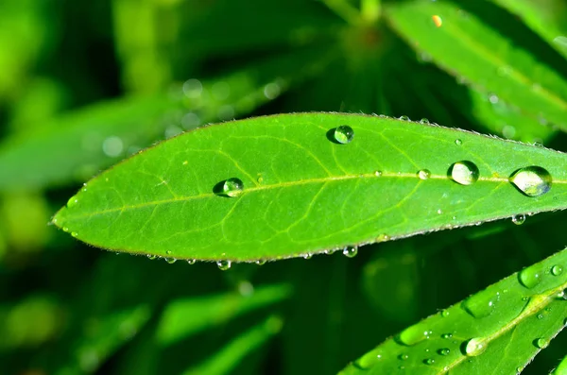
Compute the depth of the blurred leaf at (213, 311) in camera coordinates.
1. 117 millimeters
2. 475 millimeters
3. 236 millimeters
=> 1. 117 millimeters
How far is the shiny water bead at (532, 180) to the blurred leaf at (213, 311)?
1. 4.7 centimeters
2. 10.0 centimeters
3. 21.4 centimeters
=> 1. 4.7 centimeters
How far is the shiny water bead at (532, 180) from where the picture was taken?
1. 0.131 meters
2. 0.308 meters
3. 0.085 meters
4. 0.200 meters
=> 3. 0.085 meters
